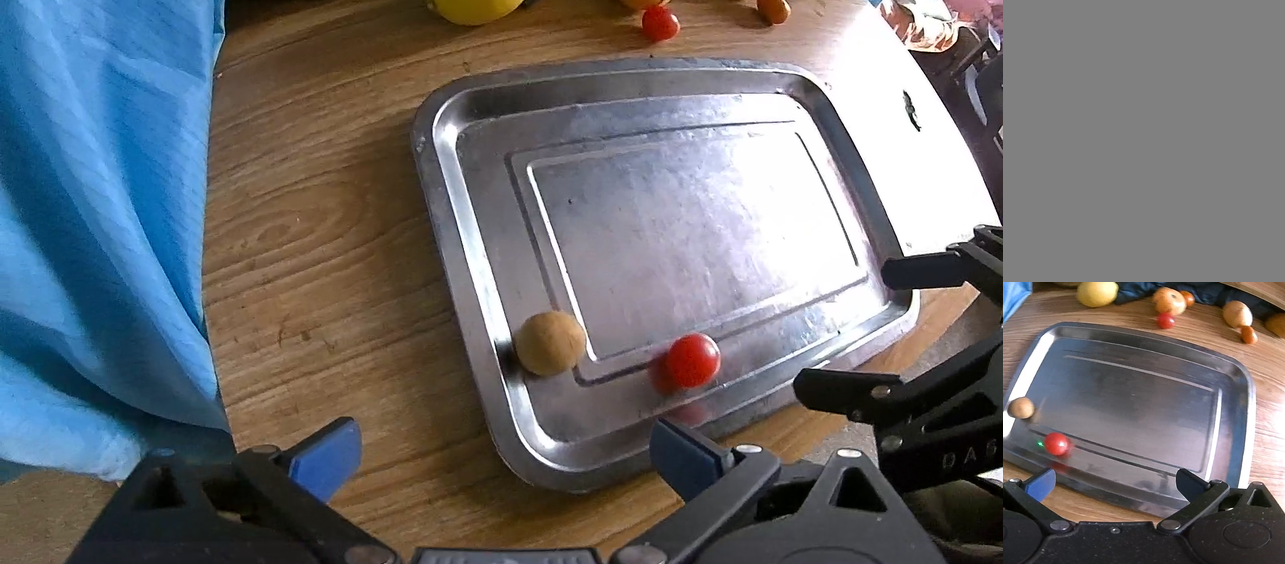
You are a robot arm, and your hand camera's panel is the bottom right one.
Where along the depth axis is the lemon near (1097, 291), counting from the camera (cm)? 22.8 cm
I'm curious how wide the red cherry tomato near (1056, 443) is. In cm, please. 2.8 cm
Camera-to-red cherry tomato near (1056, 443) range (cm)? 18.9 cm
